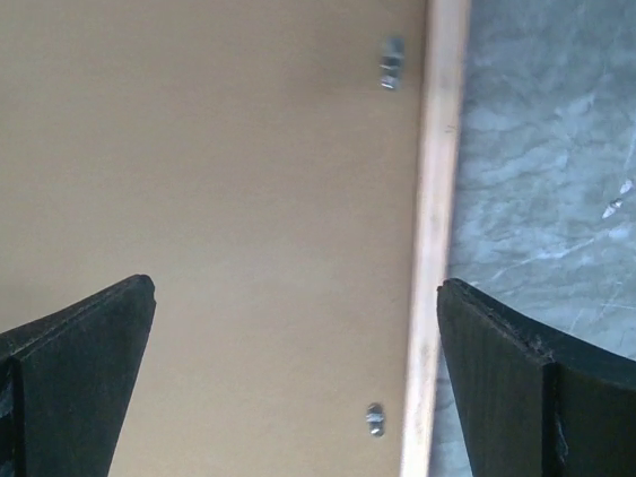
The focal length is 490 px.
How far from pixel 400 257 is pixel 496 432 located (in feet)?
0.540

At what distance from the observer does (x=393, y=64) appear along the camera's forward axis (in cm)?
23.2

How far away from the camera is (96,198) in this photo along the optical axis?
288 millimetres

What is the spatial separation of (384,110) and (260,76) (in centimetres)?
6.5

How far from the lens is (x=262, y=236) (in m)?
0.276

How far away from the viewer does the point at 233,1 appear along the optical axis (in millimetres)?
235

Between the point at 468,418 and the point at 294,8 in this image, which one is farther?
the point at 294,8

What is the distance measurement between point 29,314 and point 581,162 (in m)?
0.344

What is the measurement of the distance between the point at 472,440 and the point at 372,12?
188 mm

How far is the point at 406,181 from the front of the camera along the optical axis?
9.85 inches

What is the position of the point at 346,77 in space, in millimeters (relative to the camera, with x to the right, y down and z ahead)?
(14, -79, 238)

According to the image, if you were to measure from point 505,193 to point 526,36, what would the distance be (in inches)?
2.87

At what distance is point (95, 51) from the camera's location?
0.257 meters

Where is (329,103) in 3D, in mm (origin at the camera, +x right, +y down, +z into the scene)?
(6, -68, 244)

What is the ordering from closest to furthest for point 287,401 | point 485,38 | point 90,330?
point 90,330 < point 485,38 < point 287,401

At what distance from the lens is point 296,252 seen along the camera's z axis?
275mm

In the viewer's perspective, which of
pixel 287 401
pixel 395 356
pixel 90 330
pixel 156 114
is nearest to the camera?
pixel 90 330

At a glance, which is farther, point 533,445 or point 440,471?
point 440,471

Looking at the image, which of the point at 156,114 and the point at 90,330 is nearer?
the point at 90,330

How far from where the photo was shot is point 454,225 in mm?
253

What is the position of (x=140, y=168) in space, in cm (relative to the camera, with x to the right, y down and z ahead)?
(-10.1, -3.9, 27.6)

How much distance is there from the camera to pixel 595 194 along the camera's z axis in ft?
0.772

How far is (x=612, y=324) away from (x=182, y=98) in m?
0.255
